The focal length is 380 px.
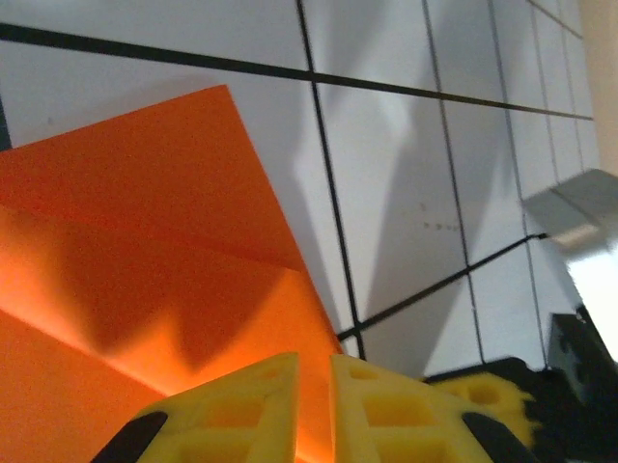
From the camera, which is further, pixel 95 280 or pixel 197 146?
pixel 197 146

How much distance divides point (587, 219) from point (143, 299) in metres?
0.11

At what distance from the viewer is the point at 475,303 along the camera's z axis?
8.69 inches

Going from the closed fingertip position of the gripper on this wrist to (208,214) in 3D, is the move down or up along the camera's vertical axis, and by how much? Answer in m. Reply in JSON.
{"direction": "up", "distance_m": 0.040}

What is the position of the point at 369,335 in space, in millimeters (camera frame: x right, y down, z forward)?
(25, 42, 156)

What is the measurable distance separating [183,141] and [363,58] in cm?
10.1

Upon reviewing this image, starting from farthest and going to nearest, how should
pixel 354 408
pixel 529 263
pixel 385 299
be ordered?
pixel 529 263, pixel 385 299, pixel 354 408

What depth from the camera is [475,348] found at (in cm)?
21.7

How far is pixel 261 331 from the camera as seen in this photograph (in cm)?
11.6

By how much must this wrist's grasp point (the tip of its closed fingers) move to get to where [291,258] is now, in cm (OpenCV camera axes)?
(-0.7, -2.6, 3.3)

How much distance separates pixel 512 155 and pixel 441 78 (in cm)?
10.3

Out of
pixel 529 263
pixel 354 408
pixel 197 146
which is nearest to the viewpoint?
pixel 354 408

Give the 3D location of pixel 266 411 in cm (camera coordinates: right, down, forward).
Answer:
(-0.7, 3.1, 6.7)

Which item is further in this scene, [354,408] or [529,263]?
[529,263]

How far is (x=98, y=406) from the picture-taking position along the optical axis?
89 mm

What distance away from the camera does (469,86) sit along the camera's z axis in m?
0.24

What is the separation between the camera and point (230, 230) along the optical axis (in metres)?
0.11

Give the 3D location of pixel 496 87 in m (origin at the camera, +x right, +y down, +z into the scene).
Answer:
(0.135, -0.104, 0.269)

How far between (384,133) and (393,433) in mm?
140

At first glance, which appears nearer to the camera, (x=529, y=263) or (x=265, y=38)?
(x=265, y=38)

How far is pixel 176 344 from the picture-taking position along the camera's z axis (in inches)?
3.92

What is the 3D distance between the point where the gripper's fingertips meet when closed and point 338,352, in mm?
46

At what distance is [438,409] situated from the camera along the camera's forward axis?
0.07 m

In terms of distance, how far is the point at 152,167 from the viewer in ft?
0.32

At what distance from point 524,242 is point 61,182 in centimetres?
29.4

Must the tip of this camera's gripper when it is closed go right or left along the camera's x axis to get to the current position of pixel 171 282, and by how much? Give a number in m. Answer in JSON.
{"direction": "left", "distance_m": 0.037}

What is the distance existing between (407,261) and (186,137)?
0.12m
